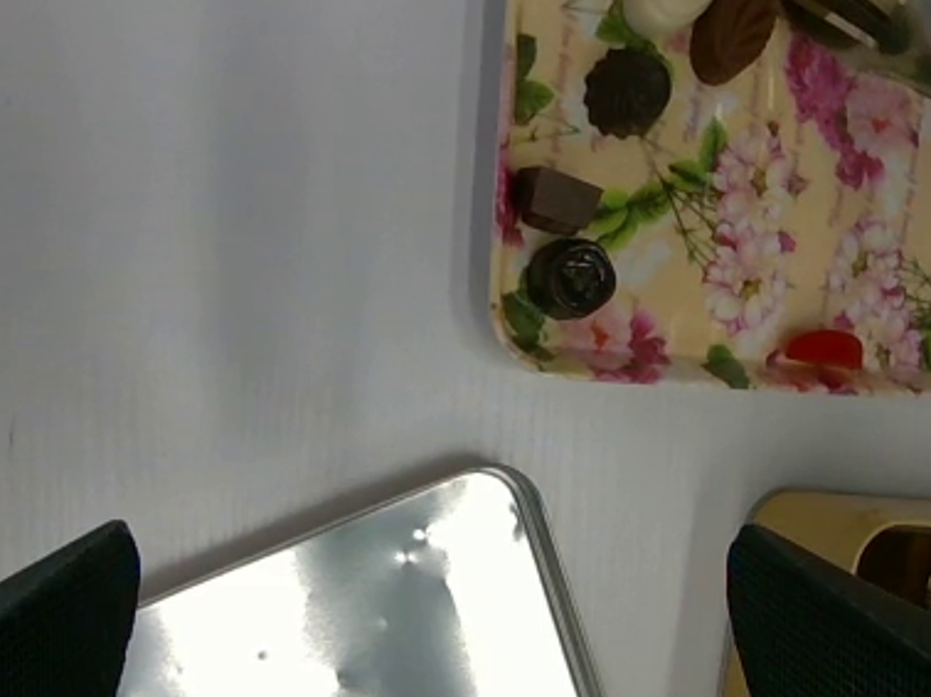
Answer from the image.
Operator: which is further from the gripper's fingertips, the red sweet seen at (826, 348) or the dark round seen at (567, 274)? give the object's name. Format: JSON
Robot: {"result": "red sweet"}
Operator: Tell me: right or left, which direction moves the gripper away from the tray seen at (799, 195)? Format: JSON
Robot: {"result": "left"}
Operator: if the gripper stays where it is, does the chocolate seen at (732, 33) have to go left to line up with it? Format: JSON
Robot: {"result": true}
Operator: In this photo, which way must the chocolate seen at (732, 33) travel vertically to reach the red sweet seen at (826, 348): up or down? Format: JSON
Robot: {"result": "down"}
Operator: Assess: does a 600 mm forward motion of the gripper take the fingertips past the chocolate seen at (732, 33)? Format: JSON
Robot: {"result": true}
Operator: From what you can see on screen, is the tray seen at (799, 195) up or down from the red sweet seen at (826, 348)? Format: JSON
Robot: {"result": "up"}
